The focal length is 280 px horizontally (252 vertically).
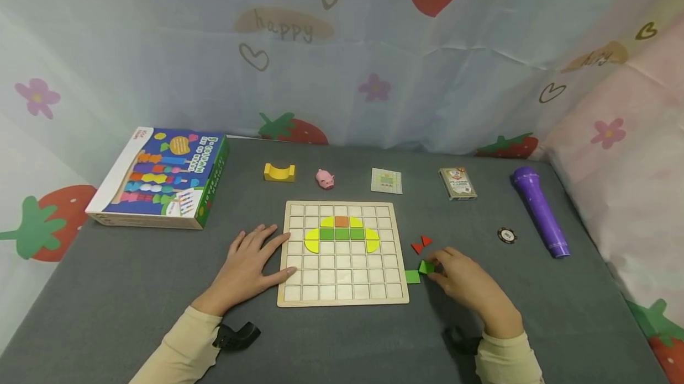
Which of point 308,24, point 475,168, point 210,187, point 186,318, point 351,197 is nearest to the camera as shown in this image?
point 186,318

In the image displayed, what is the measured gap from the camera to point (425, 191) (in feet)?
2.086

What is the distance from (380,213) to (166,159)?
16.98 inches

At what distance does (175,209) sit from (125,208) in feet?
0.253

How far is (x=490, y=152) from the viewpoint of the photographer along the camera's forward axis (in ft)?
2.440

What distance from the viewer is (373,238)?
54.8 centimetres

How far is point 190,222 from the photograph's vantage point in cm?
49.6

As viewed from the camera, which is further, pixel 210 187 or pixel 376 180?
pixel 376 180

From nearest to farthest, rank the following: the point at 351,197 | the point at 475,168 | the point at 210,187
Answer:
the point at 210,187, the point at 351,197, the point at 475,168

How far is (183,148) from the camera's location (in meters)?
0.568

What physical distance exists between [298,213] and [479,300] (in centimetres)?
35.1

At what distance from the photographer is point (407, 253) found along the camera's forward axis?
539 mm

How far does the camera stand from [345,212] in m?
0.581

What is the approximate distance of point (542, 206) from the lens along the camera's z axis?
604 millimetres

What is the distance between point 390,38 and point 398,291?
488mm

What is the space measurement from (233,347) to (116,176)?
38.6 cm

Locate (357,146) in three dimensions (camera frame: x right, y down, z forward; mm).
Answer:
(41, -129, 727)

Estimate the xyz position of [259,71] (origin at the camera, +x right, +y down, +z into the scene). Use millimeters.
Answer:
(-153, -249, 532)

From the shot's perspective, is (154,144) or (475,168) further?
(475,168)

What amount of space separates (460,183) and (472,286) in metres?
0.297

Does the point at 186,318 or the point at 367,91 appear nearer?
the point at 186,318

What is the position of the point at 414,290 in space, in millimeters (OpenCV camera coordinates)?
(128, 194, 498)

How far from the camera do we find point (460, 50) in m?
0.521
